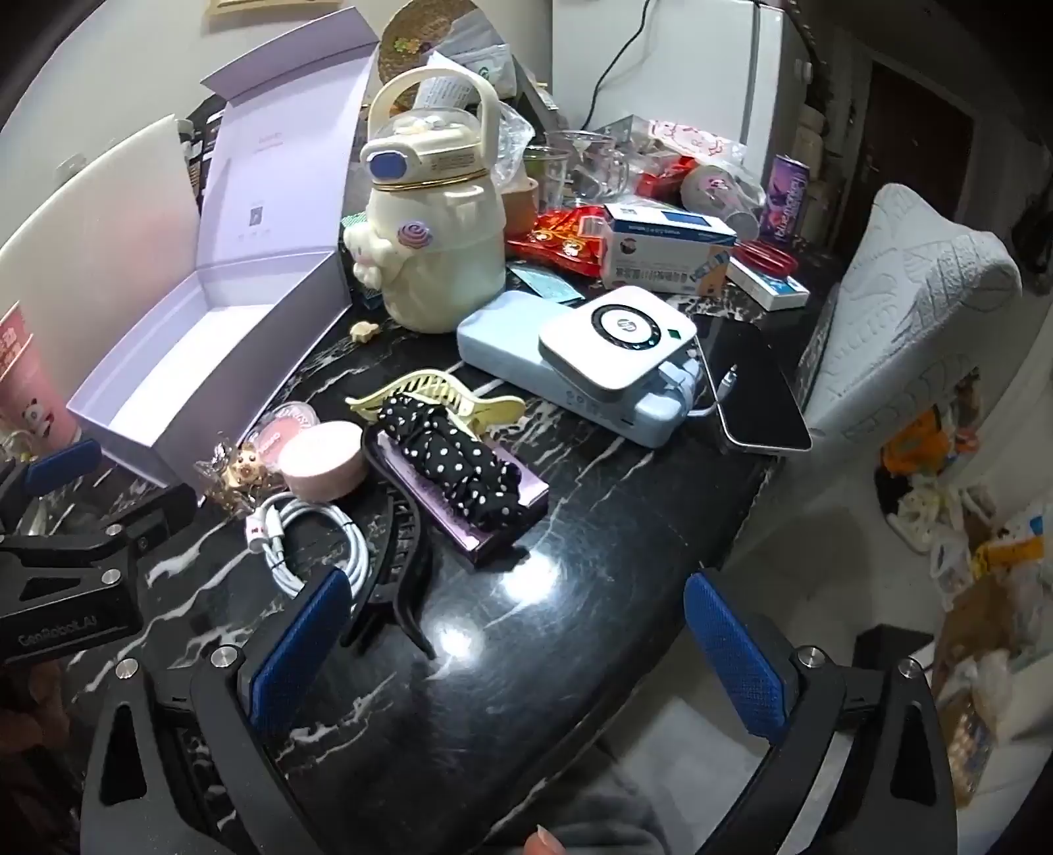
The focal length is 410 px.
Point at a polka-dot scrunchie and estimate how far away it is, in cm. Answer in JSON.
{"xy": [480, 488], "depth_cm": 16.8}
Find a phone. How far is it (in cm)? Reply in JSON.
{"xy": [762, 419], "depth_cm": 23.3}
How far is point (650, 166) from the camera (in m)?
0.450
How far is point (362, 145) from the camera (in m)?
0.265
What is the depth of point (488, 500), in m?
0.165
